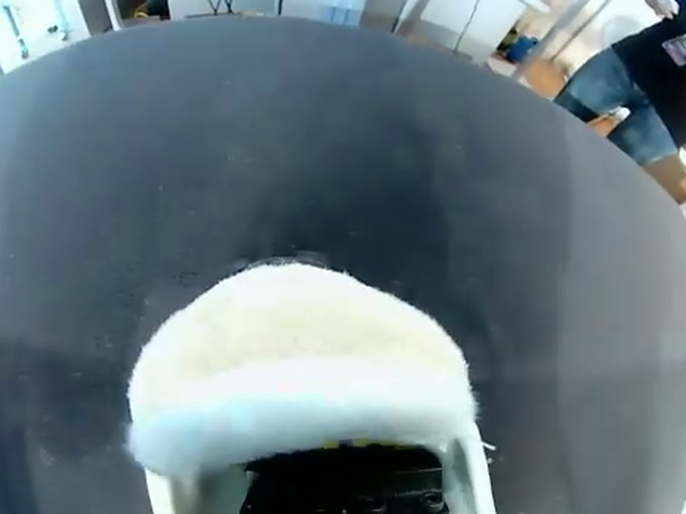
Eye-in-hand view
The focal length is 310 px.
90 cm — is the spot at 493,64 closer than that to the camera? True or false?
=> False
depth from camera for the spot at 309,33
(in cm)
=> 21.5
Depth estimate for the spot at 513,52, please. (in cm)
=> 161.1
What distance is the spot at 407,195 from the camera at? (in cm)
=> 17.5
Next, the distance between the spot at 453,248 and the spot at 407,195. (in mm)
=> 40
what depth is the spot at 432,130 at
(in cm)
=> 19.8
